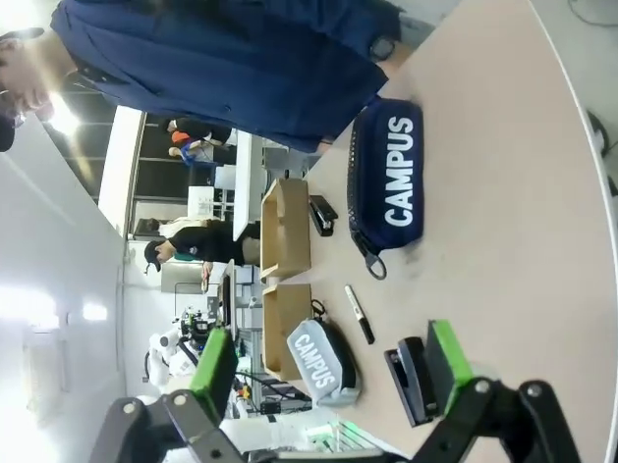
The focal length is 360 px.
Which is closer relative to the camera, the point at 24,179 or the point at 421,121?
the point at 421,121

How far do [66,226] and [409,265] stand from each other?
12.859ft

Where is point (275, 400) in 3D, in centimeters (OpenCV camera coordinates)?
(-26.2, 131.9, 252.3)

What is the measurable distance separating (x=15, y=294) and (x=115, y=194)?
3.967m

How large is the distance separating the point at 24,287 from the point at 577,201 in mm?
3244

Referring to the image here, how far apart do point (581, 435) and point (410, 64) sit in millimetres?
530

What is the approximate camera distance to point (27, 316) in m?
2.188

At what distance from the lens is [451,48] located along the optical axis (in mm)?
398

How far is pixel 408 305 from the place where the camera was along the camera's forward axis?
18.82 inches

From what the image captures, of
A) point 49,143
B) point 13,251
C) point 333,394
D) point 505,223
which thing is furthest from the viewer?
point 49,143

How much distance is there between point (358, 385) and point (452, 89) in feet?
1.645

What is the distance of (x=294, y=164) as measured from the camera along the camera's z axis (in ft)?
11.809

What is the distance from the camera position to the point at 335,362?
61.2cm

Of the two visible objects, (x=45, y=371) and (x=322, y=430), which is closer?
(x=322, y=430)

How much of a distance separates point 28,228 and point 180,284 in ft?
13.349

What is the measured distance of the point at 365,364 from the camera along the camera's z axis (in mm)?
586

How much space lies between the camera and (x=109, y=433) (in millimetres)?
76

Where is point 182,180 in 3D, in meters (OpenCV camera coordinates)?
(-2.413, -0.989, 6.379)

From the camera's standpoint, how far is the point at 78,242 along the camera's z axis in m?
3.615

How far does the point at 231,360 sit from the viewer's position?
0.427ft

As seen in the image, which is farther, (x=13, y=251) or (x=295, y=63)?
(x=13, y=251)

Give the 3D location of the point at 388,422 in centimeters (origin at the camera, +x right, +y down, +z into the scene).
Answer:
(12.6, 30.1, 49.1)

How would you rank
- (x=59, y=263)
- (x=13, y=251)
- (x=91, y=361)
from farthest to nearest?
(x=91, y=361), (x=59, y=263), (x=13, y=251)
